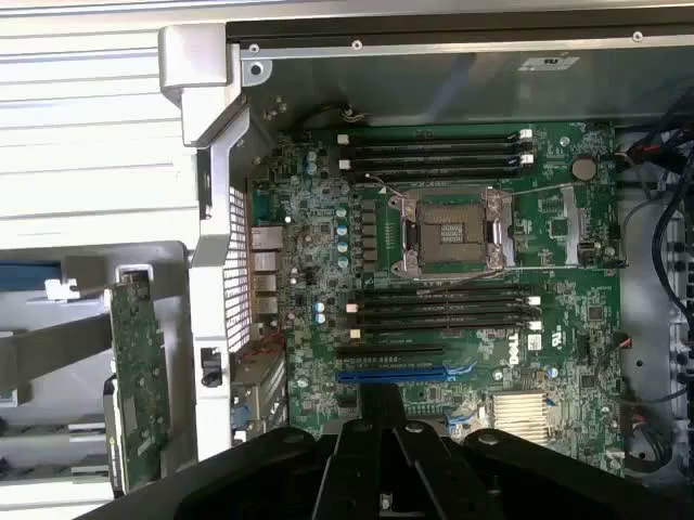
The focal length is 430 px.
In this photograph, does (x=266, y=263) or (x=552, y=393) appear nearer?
(x=266, y=263)

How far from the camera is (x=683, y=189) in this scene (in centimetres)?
32.7

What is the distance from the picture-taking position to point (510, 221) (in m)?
0.35

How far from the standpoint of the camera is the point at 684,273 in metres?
0.34

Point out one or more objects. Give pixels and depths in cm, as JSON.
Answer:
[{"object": "green board", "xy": [139, 379], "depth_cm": 32.0}, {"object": "processor socket", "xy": [450, 233], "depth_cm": 35.5}, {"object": "green motherboard", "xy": [542, 228], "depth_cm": 35.5}]

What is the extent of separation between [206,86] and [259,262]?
0.15 metres

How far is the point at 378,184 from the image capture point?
1.165 ft

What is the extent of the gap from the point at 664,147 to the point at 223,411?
15.33 inches

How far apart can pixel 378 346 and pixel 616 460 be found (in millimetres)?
225

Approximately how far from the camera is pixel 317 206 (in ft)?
1.17

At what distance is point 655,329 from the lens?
0.35m

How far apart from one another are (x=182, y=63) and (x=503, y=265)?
0.895 ft

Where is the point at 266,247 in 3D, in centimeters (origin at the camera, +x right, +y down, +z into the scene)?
(-6.1, -1.3, 32.7)

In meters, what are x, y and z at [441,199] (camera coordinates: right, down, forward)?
(0.080, -0.054, 0.355)

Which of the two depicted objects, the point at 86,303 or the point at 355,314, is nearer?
the point at 355,314

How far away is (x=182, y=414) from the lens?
0.37 m

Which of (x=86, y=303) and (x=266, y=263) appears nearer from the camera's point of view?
(x=266, y=263)

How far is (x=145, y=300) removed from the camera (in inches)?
13.21
